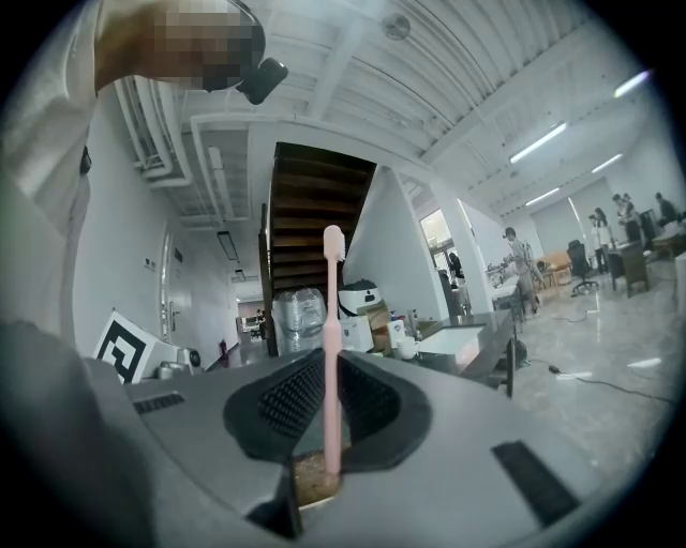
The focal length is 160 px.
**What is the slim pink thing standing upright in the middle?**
A toothbrush

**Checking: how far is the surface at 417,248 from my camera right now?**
Around 5.2 feet.

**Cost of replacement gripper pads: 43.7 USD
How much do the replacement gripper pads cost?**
43.7 USD

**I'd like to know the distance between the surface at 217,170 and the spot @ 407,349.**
Estimated: 6.5 feet.

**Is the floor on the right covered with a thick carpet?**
No, it's bare and shiny.

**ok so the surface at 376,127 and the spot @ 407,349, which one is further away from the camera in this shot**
That would be the surface at 376,127.

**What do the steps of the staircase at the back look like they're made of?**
The steps look like they're made of dark wood.

